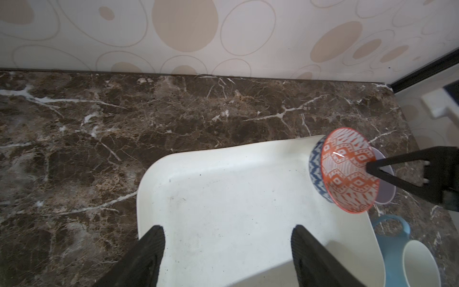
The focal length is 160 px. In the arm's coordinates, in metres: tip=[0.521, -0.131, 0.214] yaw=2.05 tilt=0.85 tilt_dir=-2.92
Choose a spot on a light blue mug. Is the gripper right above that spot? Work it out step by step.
Light blue mug: at (412, 269)
Spot straight below the gripper: (193, 216)
Offset right in the image ~ 0.376 m
Offset up in the image ~ -0.084 m
Image right, in the arm's axes = (cos(yaw), sin(yaw)) = (cos(2.05), sin(2.05)) = (-0.461, 0.887)
Image up, in the arm's axes = (-sin(yaw), cos(yaw)) = (-0.887, -0.461)
Move = offset right * image right + offset up * image up = 0.376 * (-0.461, 0.887) + (-0.084) * (-0.887, -0.461) = (-0.099, 0.372) m
Goal = tip + move = (0.521, -0.131) + (-0.099, 0.372) = (0.422, 0.241) m
Distance to move = sqrt((-0.099)**2 + 0.372**2) = 0.385 m
Lined up (within 0.02 m)? 0.385 >= 0.02, so no
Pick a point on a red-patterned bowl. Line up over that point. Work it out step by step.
Red-patterned bowl: at (351, 186)
Spot straight below the gripper: (193, 216)
Offset right in the image ~ 0.243 m
Offset up in the image ~ 0.042 m
Image right, in the arm's axes = (cos(yaw), sin(yaw)) = (cos(2.05), sin(2.05)) = (-0.461, 0.887)
Image up, in the arm's axes = (-sin(yaw), cos(yaw)) = (-0.887, -0.461)
Move = offset right * image right + offset up * image up = 0.243 * (-0.461, 0.887) + 0.042 * (-0.887, -0.461) = (-0.149, 0.196) m
Goal = tip + move = (0.521, -0.131) + (-0.149, 0.196) = (0.372, 0.065) m
Distance to move = sqrt((-0.149)**2 + 0.196**2) = 0.246 m
Lined up before the move (within 0.02 m)? 0.246 >= 0.02, so no
